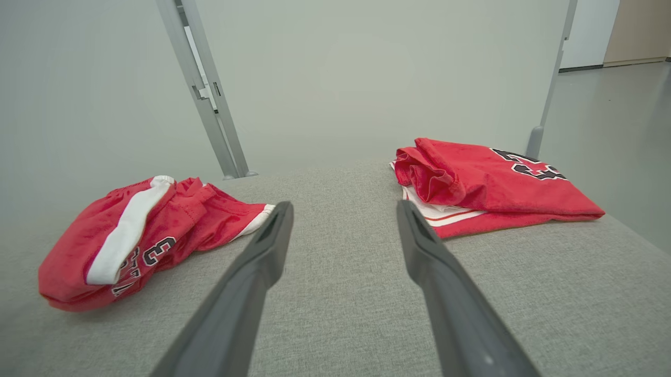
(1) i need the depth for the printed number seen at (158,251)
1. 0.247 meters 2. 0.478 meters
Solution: 1
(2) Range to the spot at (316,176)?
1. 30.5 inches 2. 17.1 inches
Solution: 2
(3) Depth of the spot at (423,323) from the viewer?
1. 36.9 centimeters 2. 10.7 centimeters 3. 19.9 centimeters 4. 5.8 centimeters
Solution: 3
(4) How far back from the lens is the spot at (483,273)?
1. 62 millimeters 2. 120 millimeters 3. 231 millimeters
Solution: 3
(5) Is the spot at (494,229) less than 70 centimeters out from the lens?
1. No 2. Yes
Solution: 2
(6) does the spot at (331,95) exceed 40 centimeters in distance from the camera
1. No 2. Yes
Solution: 2
